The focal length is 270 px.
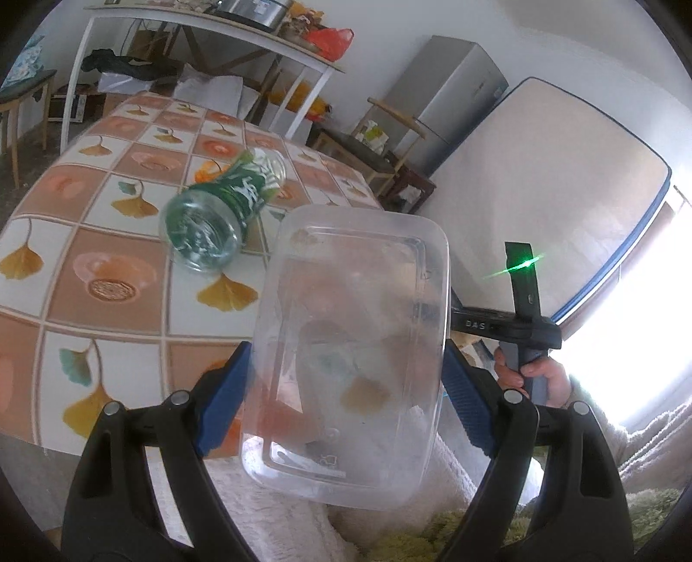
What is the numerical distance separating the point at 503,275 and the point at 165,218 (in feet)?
5.64

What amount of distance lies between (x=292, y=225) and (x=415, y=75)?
2.46 meters

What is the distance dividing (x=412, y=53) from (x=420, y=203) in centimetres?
156.1

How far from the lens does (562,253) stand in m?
1.19

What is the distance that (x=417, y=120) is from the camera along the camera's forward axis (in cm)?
176.3

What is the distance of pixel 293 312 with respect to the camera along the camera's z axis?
115 mm

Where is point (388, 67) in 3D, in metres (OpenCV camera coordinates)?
(0.376, -1.902, 1.864)

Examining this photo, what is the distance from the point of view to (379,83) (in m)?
1.99

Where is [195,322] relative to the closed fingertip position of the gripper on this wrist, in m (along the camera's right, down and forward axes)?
(-0.110, -0.001, 0.037)

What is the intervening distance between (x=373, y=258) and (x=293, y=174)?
383mm

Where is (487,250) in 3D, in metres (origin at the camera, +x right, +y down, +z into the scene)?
(0.924, -0.164, 1.579)

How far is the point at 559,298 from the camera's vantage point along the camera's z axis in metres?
1.18

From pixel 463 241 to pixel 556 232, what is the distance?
673 mm

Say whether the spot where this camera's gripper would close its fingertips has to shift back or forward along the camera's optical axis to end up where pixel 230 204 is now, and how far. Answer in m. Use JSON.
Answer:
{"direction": "forward", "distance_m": 0.042}

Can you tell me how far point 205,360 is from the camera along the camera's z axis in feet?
0.50

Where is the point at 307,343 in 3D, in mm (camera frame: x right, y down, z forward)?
(-17, 29, 110)

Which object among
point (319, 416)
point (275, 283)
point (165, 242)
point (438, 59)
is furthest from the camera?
point (438, 59)

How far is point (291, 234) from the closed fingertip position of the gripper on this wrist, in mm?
62

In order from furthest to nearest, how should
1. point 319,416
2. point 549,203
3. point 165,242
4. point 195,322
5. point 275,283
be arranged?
point 549,203
point 165,242
point 195,322
point 275,283
point 319,416

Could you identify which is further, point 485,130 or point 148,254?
point 485,130

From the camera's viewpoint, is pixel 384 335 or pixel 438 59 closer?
pixel 384 335

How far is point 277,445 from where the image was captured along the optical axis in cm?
9.2

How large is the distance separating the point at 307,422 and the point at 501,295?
5.502 ft

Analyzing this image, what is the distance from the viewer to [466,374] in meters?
0.09

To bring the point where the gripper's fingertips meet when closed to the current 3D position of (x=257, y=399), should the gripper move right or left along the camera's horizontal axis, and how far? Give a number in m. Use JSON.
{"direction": "left", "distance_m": 0.038}

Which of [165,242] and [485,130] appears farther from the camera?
[485,130]

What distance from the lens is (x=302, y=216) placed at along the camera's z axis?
134 mm
